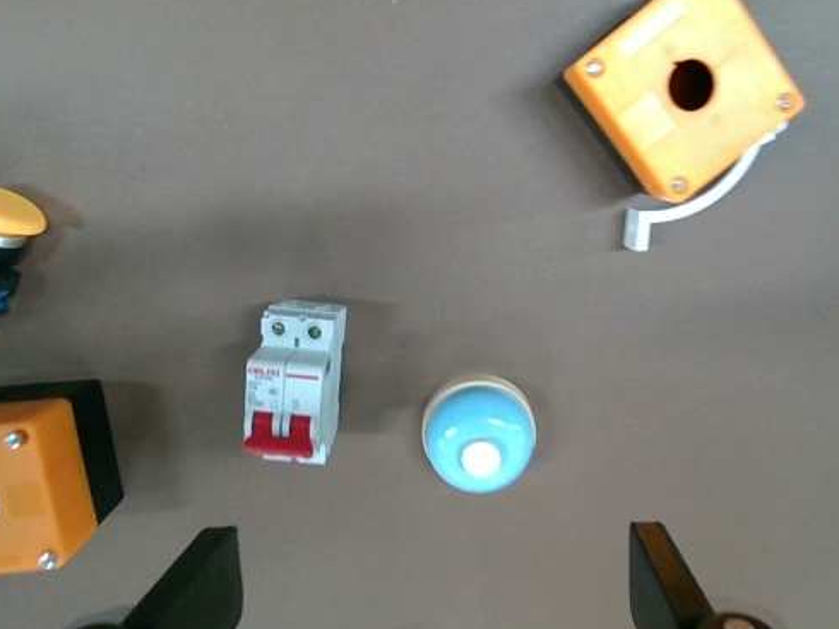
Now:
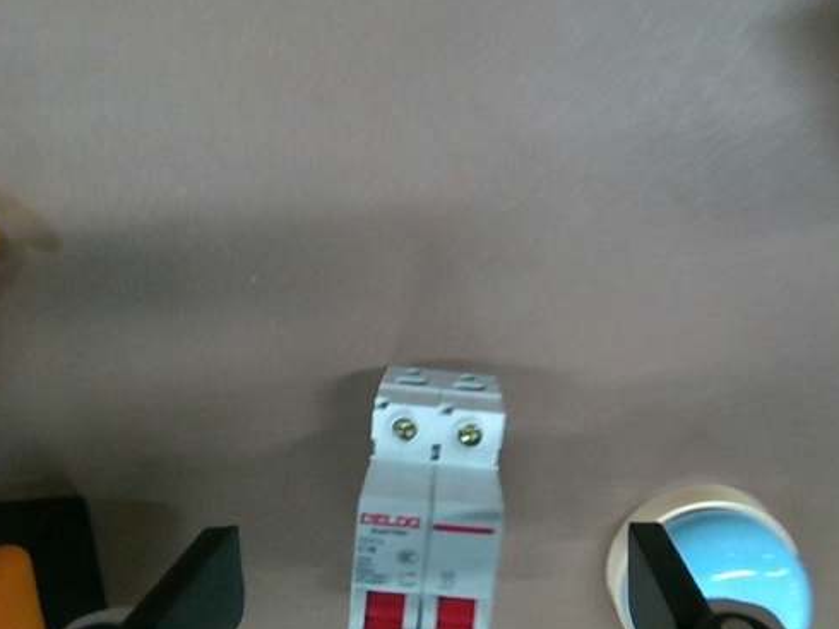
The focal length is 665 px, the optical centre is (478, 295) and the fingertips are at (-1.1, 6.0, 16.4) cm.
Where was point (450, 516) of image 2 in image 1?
[295, 369]
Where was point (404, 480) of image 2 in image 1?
[276, 354]
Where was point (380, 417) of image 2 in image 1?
[265, 322]
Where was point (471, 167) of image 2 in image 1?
[330, 180]
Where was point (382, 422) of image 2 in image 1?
[266, 325]
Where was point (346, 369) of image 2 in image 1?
[257, 301]
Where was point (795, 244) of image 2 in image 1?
[527, 226]
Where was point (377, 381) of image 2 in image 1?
[268, 305]
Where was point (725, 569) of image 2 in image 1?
[482, 420]
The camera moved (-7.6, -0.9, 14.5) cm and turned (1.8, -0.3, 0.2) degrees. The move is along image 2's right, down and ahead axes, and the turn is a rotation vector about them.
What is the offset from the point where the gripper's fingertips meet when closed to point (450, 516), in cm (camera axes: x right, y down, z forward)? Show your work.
In image 1: (295, 369)
Lens distortion: small
Corrected for the turn = (295, 369) rotated by (-1.8, 0.3, -0.2) degrees = (298, 391)
Shift in x = 298 - 450 = -152 px
Pixels from centre = 298 - 478 = -180 px
Depth = (focal length * move right - pixels from centre * move ahead) / shift = (665 * (-7.6) - (-180) * 14.5) / (-152) = (-5054 - (-2610)) / (-152) = -2444 / (-152) = 16.1 cm
Right of the camera = (x - centre x) * depth / focal length = (450 - 478) * 16.1 / 665 = -0.7 cm
Down from the camera = (y - centre y) * depth / focal length = (516 - 295) * 16.1 / 665 = 5.4 cm
Offset = (right, down, depth) - fingertips = (-0.7, 5.4, 16.1) - (-1.1, 6.0, 16.4) = (0.4, -0.6, -0.3) cm
Between the fingers? yes
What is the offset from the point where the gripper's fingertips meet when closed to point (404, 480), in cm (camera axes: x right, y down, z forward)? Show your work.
In image 1: (276, 354)
Lens distortion: small
Corrected for the turn = (276, 354) rotated by (-1.8, 0.3, -0.2) degrees = (279, 376)
Shift in x = 279 - 404 = -125 px
Pixels from centre = 279 - 478 = -199 px
Depth = (focal length * move right - pixels from centre * move ahead) / shift = (665 * (-7.6) - (-199) * 14.5) / (-125) = (-5054 - (-2885.5)) / (-125) = -2168.5 / (-125) = 17.3 cm
Right of the camera = (x - centre x) * depth / focal length = (404 - 478) * 17.3 / 665 = -1.9 cm
Down from the camera = (y - centre y) * depth / focal length = (480 - 295) * 17.3 / 665 = 4.8 cm
Offset = (right, down, depth) - fingertips = (-1.9, 4.8, 17.3) - (-1.1, 6.0, 16.4) = (-0.8, -1.2, 0.9) cm
Between the fingers? maybe
